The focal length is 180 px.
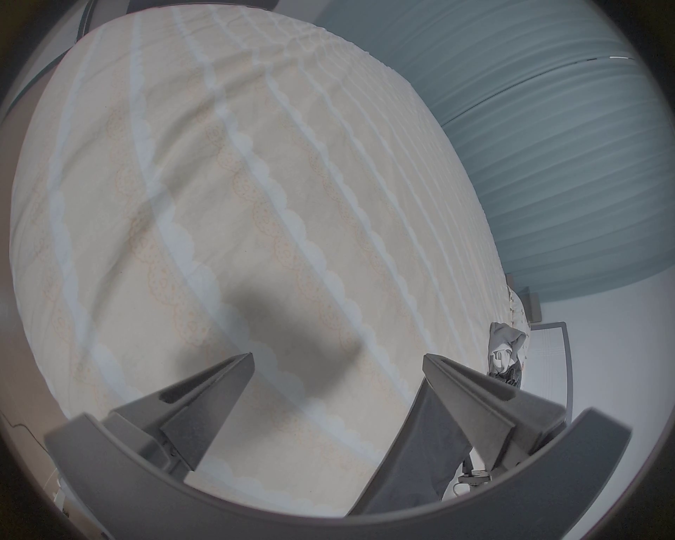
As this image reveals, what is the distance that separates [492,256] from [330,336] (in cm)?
98.4

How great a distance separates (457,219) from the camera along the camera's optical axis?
41.8 cm

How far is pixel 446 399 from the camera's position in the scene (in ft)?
0.209

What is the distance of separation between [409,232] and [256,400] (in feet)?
0.806

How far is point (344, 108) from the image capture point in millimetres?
213

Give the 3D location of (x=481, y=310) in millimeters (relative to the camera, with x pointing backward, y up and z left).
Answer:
(-420, -114, -408)

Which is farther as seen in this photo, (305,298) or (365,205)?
(365,205)

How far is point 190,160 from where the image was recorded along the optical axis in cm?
9.4

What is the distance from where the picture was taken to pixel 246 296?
106 millimetres

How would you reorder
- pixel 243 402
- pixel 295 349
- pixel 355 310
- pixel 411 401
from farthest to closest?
pixel 411 401, pixel 355 310, pixel 295 349, pixel 243 402

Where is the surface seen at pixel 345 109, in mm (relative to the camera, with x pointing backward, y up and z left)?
(-214, 236, -14)

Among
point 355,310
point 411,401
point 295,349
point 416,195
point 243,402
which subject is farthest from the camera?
point 416,195

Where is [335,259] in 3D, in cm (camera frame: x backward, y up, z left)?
(-15.5, 0.9, 0.0)

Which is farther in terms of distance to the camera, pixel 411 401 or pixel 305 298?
pixel 411 401

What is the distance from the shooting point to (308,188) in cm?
15.2

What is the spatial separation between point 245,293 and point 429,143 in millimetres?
629

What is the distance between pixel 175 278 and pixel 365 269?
14.9cm

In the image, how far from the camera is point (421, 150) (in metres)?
0.374

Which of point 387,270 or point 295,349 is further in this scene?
point 387,270

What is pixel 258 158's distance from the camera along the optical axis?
0.128 m

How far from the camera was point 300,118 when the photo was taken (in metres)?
0.161

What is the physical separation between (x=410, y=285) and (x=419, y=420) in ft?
0.542
